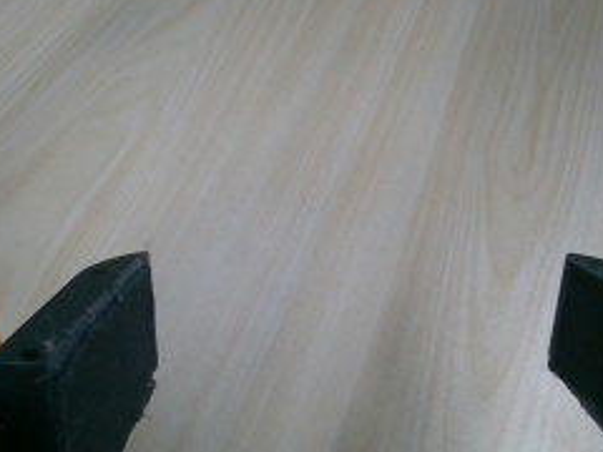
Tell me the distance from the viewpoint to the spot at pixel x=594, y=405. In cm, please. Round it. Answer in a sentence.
The depth of the spot at pixel x=594, y=405 is 9 cm.
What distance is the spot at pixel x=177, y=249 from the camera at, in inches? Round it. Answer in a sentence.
The range from the camera to the spot at pixel x=177, y=249 is 8 in.
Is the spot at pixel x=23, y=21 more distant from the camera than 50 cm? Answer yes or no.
no
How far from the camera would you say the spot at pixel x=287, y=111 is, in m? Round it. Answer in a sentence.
Along the camera's viewing axis, the spot at pixel x=287, y=111 is 0.24 m out.
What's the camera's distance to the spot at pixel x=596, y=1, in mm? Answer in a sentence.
Relative to the camera, the spot at pixel x=596, y=1 sits at a depth of 283 mm.
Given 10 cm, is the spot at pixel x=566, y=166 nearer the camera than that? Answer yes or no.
no
